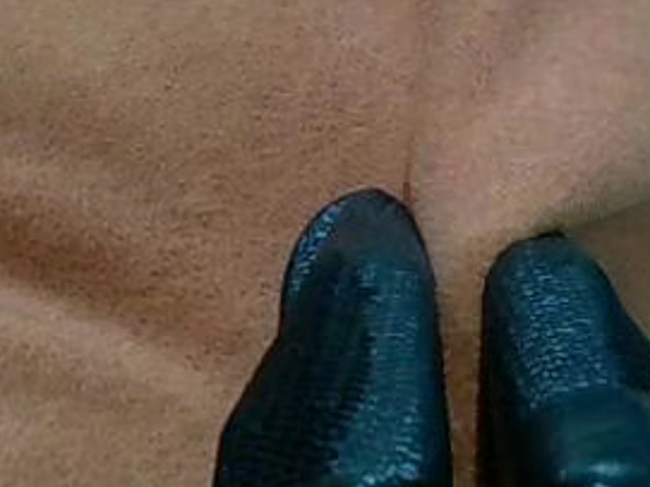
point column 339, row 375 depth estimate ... 2.7 inches
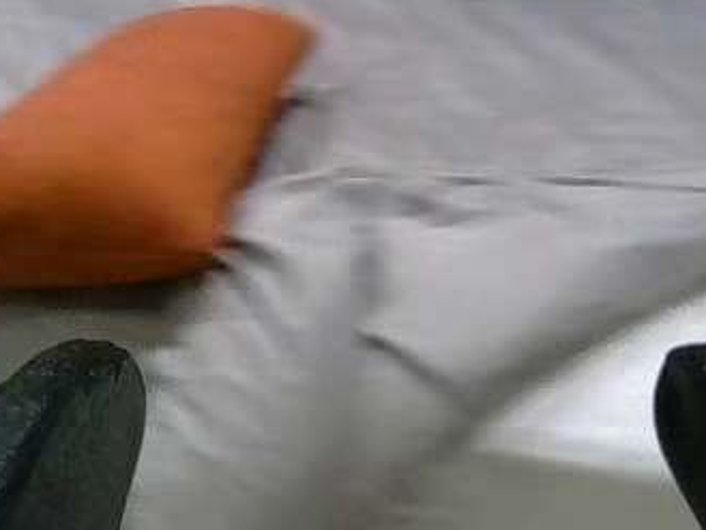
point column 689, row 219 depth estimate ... 24.0 inches
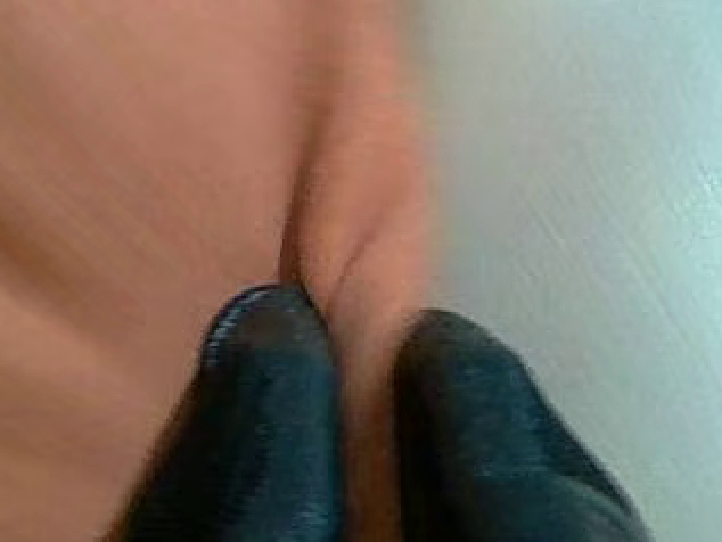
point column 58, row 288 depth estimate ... 3.5 inches
